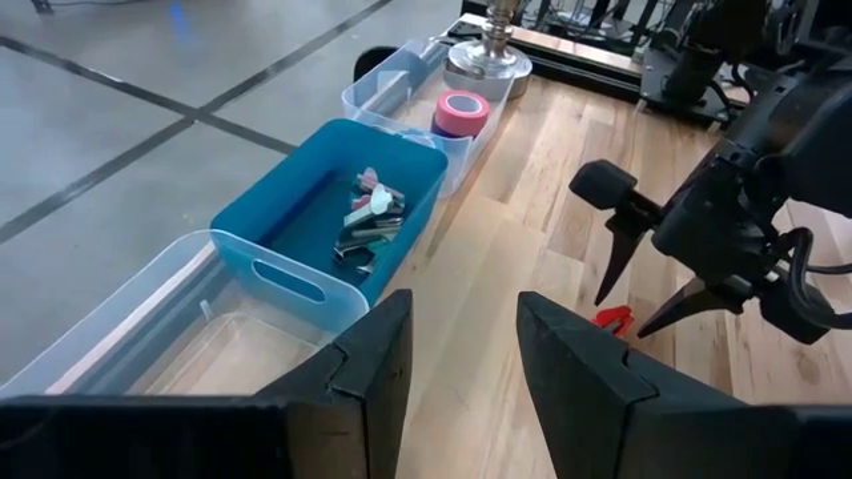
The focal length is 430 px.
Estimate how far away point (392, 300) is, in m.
0.098
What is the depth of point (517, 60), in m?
0.656
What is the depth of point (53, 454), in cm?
3.6
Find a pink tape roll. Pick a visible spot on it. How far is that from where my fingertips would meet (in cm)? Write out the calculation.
Where the fingertips would meet: at (469, 319), depth ≈ 11.0 cm
Pink tape roll: at (462, 111), depth ≈ 49.8 cm
Forward = object depth − fingertip depth = 49.8 − 11.0 = 38.8 cm
Right of the fingertips ≈ 2.8 cm
Down from the fingertips ≈ -17.3 cm
Straight-line distance = √(forward² + right² + down²) = √(38.8² + 2.8² + (-17.3)²) = 42.6 cm
